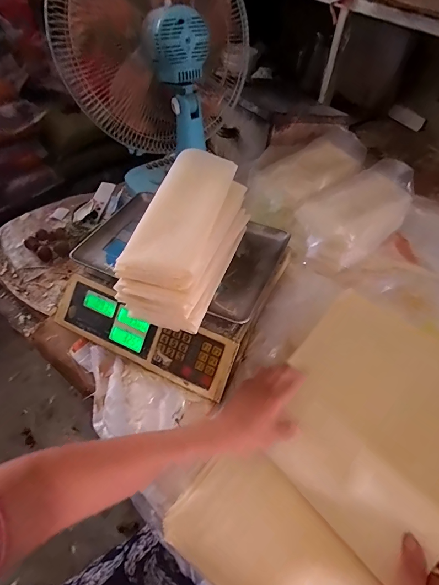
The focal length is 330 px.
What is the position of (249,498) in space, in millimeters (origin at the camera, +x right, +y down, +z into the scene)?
(38, 266, 424)

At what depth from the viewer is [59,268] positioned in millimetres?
717

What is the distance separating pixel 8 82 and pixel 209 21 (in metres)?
0.902

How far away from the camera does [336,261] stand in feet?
2.175

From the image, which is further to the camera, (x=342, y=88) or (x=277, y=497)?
(x=342, y=88)

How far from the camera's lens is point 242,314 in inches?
19.78

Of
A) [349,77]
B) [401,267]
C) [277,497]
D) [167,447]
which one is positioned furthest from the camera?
[349,77]

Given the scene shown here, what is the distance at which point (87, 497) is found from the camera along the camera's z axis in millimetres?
331

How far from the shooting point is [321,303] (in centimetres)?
62.9

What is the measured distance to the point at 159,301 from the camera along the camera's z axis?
0.469 m

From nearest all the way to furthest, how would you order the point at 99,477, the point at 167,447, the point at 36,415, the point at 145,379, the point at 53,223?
the point at 99,477 → the point at 167,447 → the point at 145,379 → the point at 53,223 → the point at 36,415

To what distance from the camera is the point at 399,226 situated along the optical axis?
746mm

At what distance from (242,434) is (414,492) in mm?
212

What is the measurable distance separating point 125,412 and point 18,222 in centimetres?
59.7

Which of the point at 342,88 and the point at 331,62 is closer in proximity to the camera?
the point at 331,62

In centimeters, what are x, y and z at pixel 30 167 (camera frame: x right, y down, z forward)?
(-83.1, -55.0, 144.2)

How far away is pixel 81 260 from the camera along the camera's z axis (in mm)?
560

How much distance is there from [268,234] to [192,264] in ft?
0.811

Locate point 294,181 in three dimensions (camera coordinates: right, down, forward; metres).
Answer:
(0.160, -0.236, 0.699)

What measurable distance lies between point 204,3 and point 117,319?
715mm

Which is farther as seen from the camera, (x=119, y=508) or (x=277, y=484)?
(x=119, y=508)

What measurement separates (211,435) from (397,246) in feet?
1.926

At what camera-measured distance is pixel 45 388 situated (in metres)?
1.008
